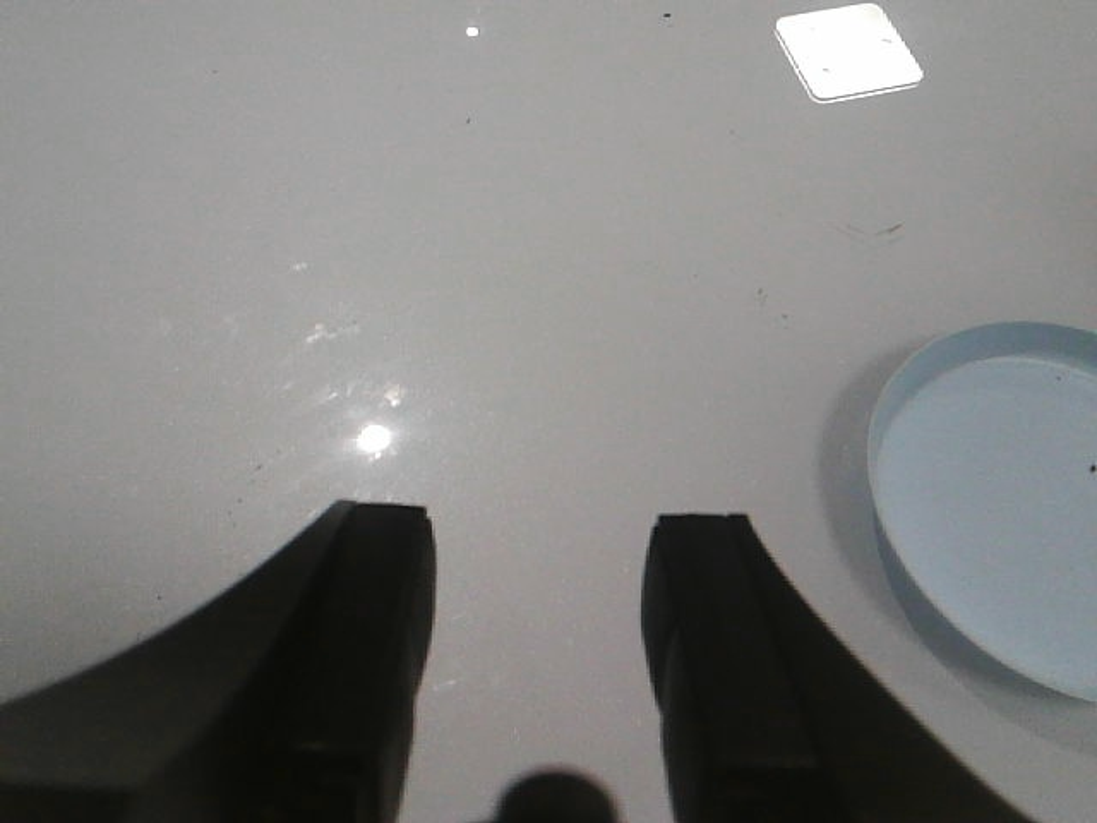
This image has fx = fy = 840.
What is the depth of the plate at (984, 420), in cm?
41.5
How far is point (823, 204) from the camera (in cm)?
49.5
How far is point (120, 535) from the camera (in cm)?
39.1
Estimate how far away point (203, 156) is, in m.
0.517
